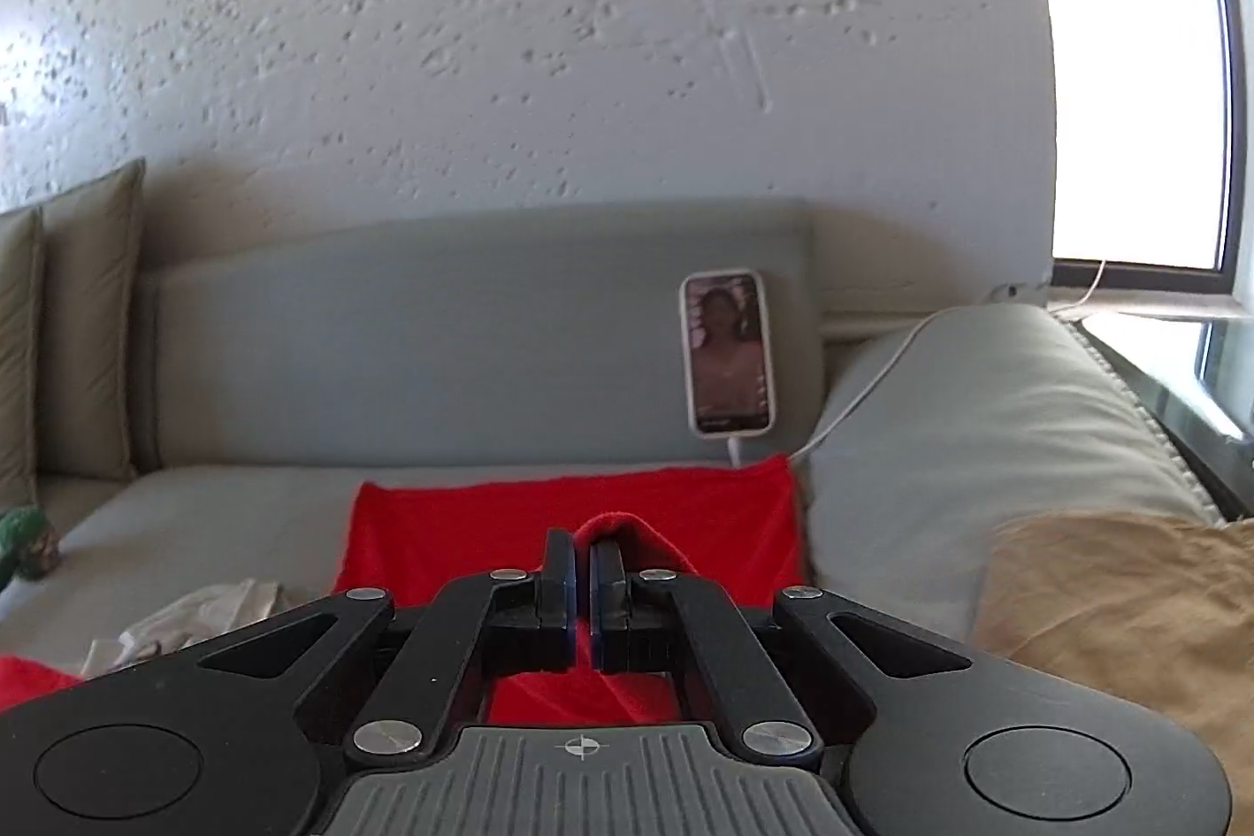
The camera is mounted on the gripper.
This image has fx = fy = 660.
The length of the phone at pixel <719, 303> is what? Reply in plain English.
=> The length of the phone at pixel <719, 303> is about 16.2 cm.
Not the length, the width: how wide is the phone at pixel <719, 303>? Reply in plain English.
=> To grasp the phone at pixel <719, 303>, the gripper must open about 8.5 cm.
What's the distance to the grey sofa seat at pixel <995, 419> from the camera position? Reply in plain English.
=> Along the camera's viewing axis, the grey sofa seat at pixel <995, 419> is 45.7 cm out.
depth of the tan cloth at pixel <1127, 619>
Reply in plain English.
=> The camera sees the tan cloth at pixel <1127, 619> at a depth of 23.4 cm.
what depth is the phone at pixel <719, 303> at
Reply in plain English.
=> The camera is separated from the phone at pixel <719, 303> by 63.8 cm.
